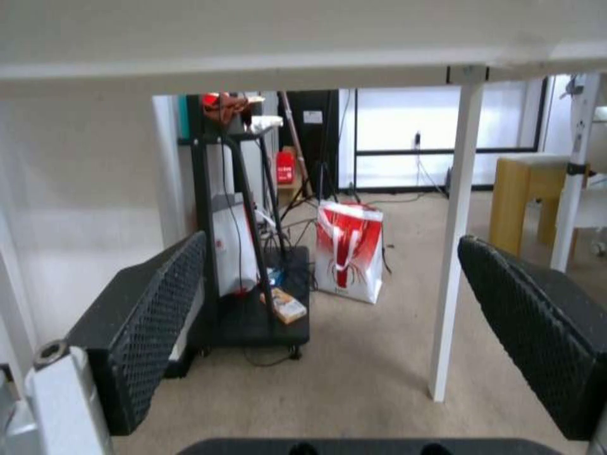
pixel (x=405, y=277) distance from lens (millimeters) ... 1546
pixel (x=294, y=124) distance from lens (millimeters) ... 2767
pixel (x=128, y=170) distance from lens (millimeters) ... 848
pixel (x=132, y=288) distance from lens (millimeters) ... 80
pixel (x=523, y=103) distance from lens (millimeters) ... 2812
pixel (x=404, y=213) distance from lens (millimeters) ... 2440
